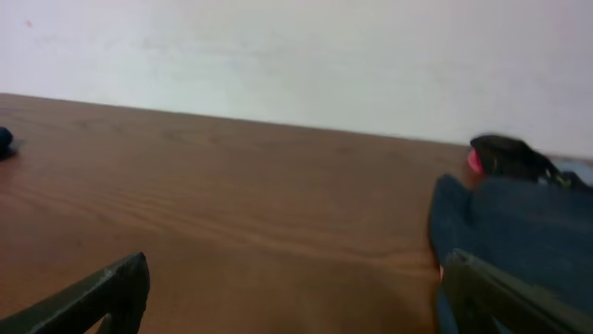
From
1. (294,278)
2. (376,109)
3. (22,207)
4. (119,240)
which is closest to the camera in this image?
(294,278)

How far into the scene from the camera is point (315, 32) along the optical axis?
529mm

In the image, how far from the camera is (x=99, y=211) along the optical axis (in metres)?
0.373

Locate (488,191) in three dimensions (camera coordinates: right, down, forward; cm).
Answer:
(26.2, 3.5, 40.1)

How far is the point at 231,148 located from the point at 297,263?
0.896 ft

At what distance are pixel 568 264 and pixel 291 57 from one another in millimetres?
485

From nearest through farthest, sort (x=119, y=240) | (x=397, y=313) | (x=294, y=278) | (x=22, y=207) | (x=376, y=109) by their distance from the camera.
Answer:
(x=397, y=313) → (x=294, y=278) → (x=119, y=240) → (x=22, y=207) → (x=376, y=109)

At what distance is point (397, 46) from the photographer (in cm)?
51.4

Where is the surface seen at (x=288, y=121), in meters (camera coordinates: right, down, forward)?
(-0.011, -0.092, 0.622)

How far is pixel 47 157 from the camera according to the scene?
18.77 inches

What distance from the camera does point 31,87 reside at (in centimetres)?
71.2

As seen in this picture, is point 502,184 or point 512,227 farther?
point 502,184

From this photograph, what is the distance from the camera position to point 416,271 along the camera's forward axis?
0.316 m

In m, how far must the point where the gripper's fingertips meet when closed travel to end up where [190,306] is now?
0.220

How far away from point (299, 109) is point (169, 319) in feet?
1.448

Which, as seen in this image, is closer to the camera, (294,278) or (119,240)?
(294,278)

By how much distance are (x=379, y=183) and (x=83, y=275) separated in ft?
1.258

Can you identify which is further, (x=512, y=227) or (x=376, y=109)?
(x=376, y=109)

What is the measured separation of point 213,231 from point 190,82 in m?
0.387

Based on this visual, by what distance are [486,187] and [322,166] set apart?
0.234m

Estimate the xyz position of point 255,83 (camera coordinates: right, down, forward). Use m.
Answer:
(-0.076, -0.164, 0.596)

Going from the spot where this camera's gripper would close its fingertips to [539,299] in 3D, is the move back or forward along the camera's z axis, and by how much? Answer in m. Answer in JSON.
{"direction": "back", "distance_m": 0.030}

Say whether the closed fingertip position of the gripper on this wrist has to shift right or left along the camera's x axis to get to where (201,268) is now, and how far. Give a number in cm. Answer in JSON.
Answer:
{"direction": "left", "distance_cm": 9.5}

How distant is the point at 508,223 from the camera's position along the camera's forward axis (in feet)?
1.165

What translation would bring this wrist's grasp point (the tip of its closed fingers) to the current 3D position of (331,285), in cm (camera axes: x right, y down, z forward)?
(3.7, 8.3, 20.2)

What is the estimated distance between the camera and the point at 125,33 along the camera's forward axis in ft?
1.967

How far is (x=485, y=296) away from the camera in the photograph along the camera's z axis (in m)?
0.073
